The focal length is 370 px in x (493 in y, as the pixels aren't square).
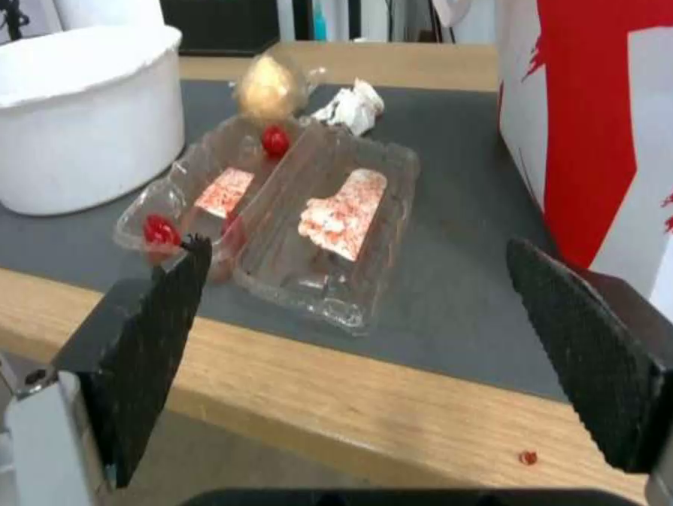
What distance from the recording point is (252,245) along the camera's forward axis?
300mm

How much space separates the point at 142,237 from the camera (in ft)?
0.959

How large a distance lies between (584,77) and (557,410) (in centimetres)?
13.4

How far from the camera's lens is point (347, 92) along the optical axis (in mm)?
449

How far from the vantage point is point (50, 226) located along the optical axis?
1.142 feet

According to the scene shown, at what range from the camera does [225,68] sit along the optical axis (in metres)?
0.654

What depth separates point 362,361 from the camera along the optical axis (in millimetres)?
223

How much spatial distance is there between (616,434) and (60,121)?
38.1 cm

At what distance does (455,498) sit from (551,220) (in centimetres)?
24.2

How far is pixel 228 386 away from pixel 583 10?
0.813 ft

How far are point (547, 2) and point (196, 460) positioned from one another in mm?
1049

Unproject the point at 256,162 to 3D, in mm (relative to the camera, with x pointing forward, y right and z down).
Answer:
(392, -86, -74)

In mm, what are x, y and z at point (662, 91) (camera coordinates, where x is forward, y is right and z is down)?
(156, 141, -52)

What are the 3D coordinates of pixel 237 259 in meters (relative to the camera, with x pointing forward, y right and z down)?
(0.288, -0.078, 0.003)

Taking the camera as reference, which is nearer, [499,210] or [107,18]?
[499,210]

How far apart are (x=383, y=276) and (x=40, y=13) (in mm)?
1096

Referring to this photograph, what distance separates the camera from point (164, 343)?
97 millimetres

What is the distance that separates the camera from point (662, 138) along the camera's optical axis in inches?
6.33

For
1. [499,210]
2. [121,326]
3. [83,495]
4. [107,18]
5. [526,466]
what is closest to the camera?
[83,495]

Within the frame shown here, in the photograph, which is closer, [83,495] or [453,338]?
[83,495]

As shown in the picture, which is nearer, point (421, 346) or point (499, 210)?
point (421, 346)

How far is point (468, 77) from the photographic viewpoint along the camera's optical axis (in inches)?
21.58

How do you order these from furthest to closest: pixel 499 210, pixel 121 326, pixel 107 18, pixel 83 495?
pixel 107 18 → pixel 499 210 → pixel 121 326 → pixel 83 495
